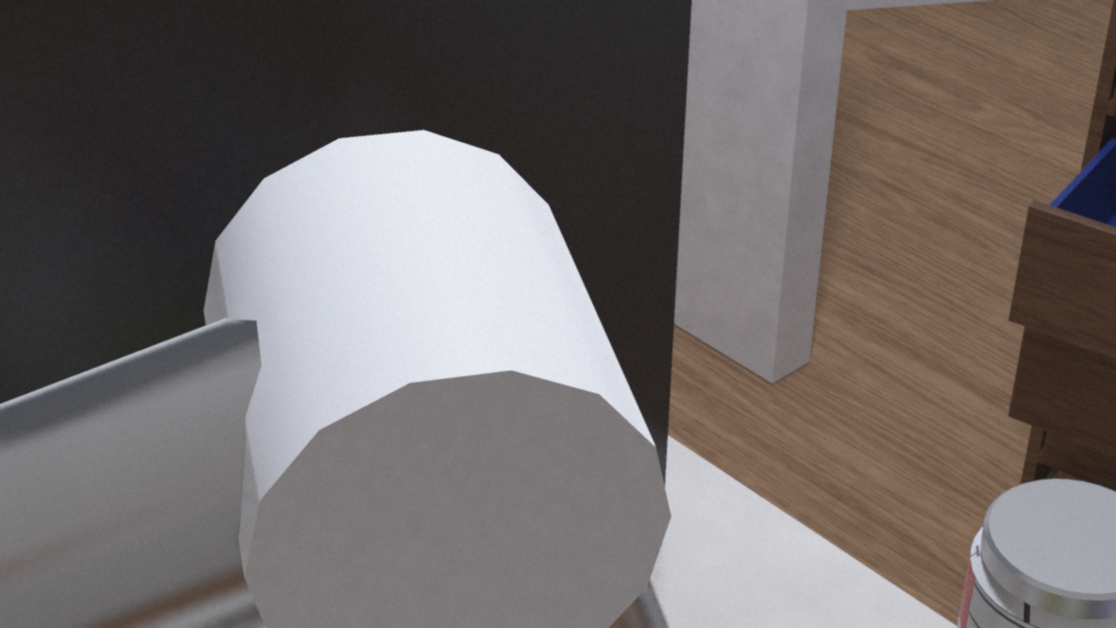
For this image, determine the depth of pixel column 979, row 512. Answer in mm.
Approximately 2509 mm.

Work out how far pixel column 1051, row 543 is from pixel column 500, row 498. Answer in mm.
Approximately 448 mm.

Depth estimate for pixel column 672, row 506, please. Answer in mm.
Approximately 1073 mm.

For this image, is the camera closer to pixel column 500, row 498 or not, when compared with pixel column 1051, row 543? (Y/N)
Y.

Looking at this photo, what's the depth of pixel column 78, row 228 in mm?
Approximately 668 mm.

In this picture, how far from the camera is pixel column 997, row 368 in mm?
Approximately 2769 mm.

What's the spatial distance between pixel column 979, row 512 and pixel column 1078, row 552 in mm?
Approximately 1714 mm.

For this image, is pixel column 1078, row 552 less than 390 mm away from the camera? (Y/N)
N.

